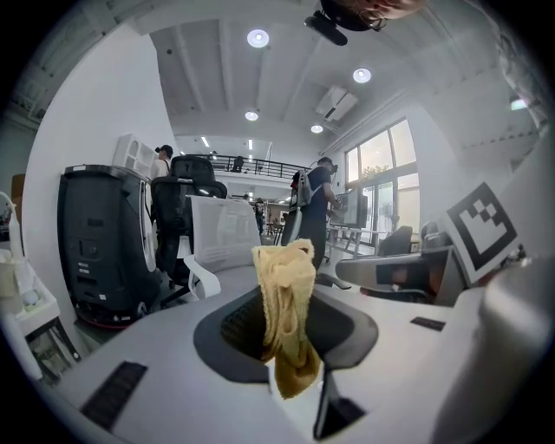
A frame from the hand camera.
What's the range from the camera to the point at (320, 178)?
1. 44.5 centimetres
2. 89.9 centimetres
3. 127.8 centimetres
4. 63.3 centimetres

3

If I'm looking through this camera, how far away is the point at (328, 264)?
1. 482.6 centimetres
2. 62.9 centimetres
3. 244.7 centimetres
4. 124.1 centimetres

3

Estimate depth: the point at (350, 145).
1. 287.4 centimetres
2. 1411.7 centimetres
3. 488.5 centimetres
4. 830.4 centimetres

3

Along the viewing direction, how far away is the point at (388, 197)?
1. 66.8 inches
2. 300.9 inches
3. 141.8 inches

3

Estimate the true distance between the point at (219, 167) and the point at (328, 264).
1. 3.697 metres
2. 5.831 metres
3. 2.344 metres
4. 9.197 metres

2

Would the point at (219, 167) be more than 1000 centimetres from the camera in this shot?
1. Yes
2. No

2

